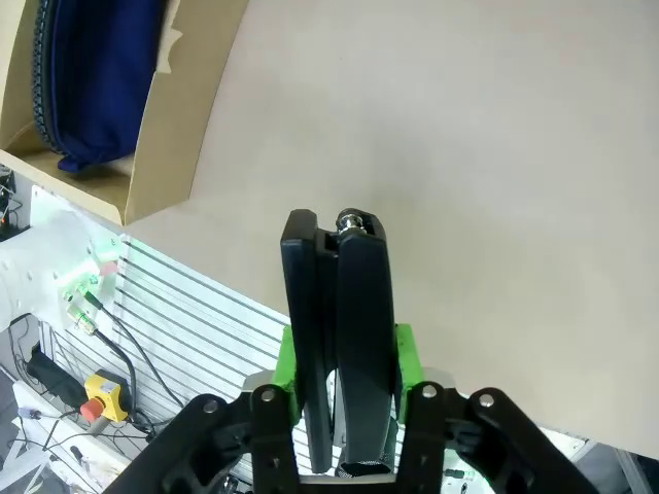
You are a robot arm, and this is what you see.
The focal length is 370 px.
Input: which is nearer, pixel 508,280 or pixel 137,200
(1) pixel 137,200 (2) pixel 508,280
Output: 1
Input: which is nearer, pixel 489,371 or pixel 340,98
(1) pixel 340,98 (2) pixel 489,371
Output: 1
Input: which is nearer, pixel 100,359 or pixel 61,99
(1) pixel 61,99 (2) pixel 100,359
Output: 1
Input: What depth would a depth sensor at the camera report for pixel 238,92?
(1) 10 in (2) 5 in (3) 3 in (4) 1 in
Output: 1
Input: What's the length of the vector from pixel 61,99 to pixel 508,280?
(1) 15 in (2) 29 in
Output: 1
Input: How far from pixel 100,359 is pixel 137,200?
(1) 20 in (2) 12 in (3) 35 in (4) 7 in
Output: 1
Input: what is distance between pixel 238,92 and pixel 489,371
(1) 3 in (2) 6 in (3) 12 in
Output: 3
